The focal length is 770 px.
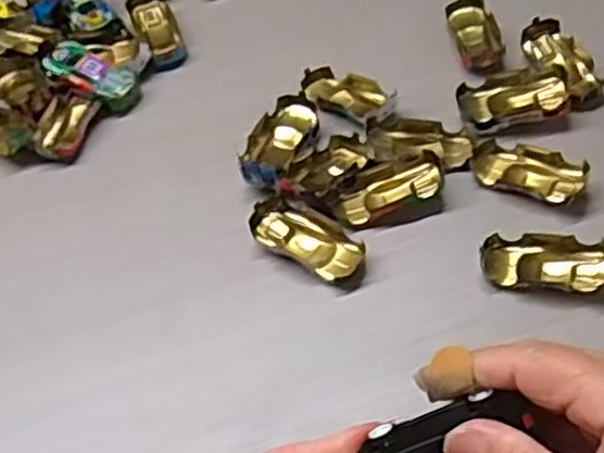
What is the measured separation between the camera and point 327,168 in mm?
458

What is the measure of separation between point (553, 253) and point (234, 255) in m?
0.169

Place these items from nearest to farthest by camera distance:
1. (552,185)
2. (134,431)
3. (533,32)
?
(134,431) < (552,185) < (533,32)

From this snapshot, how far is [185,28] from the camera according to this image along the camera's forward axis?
0.560 meters

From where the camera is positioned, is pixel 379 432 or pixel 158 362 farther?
pixel 158 362

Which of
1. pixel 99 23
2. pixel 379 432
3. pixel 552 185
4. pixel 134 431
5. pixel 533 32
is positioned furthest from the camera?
pixel 99 23

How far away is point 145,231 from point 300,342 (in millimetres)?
121

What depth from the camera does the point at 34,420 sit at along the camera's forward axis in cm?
37.7

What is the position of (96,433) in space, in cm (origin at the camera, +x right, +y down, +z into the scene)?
(-9.6, 9.8, 36.6)

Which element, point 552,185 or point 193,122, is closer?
point 552,185

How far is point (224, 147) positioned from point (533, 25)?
20.8cm

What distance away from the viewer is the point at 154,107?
0.518 metres

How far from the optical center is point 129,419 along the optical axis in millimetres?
368

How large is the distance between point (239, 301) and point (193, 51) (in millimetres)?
216

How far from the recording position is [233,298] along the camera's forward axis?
1.327 feet

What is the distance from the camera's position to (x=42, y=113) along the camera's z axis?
506mm

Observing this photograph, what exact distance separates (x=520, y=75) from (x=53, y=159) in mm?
285

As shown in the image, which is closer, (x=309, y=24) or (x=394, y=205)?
(x=394, y=205)

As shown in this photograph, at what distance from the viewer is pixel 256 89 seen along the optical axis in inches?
20.46

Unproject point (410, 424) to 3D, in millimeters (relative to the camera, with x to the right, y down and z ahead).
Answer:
(39, 71, 269)

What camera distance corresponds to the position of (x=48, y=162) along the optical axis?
1.594 ft

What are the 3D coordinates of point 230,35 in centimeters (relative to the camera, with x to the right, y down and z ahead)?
(-4.8, -13.1, 55.0)

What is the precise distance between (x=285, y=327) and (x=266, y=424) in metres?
0.052
